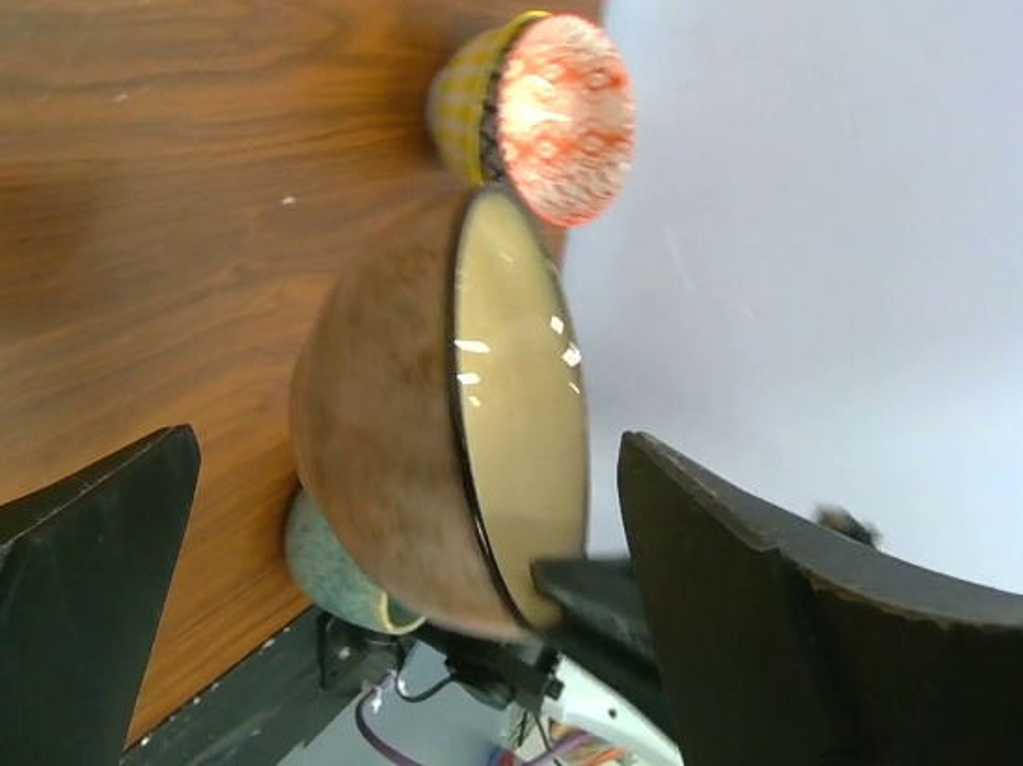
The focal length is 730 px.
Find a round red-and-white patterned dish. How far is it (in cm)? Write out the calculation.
Position in the image: (567, 103)
Edge pixels: (565, 15), (565, 224)
Span in the image = 224 − 15 = 209 px
Actual span ≈ 11.8 cm
Distance = focal length × actual span / span in the image = 730 × 11.8 / 209 = 41.2 cm
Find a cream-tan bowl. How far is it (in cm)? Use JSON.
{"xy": [438, 394], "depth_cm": 15.8}
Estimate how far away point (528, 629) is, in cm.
18.6
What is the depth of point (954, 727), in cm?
5.6
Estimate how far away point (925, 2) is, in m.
0.551
